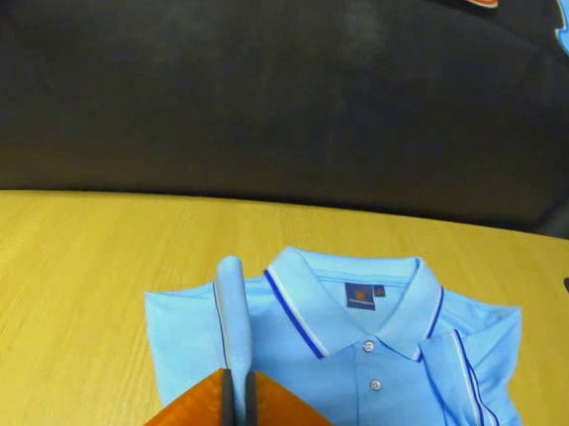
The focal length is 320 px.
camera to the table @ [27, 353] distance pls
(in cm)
15.1 cm
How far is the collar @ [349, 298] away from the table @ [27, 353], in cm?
25.9 cm
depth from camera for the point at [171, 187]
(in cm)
33.9 cm
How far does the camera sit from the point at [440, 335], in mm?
206 mm
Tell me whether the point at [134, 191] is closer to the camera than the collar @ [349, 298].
No
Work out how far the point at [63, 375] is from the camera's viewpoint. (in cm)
14.7 cm
